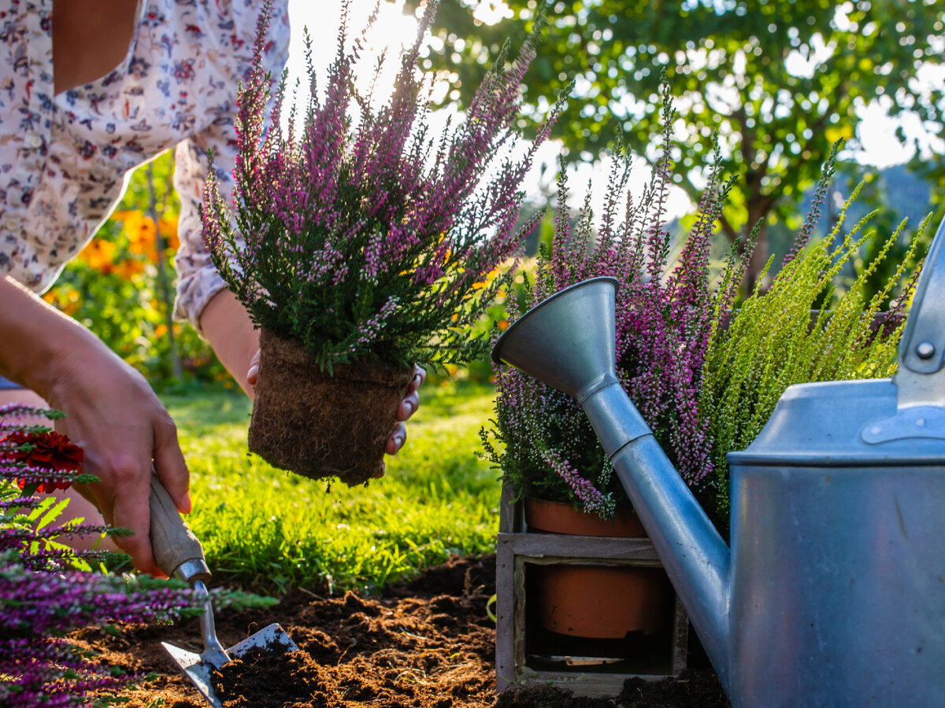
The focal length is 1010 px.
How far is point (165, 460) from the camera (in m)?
0.821
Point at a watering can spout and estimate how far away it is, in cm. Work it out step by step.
Position in the image: (628, 444)
Opposite edges: (546, 300), (728, 685)
Apparent size = sqrt((728 - 546)^2 + (685 - 300)^2) = 426 px
Real size ≈ 30.9 cm
Distance = focal length * real size / apparent size = 1010 * 30.9 / 426 = 73.3 cm
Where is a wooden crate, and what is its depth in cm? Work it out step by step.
Position in the image: (571, 648)
Opposite edges: (497, 551), (656, 679)
Apparent size = sqrt((656 - 497)^2 + (679 - 551)^2) = 204 px
Real size ≈ 17.1 cm
Distance = focal length * real size / apparent size = 1010 * 17.1 / 204 = 84.7 cm
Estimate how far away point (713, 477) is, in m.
0.865
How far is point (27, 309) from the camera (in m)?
0.832
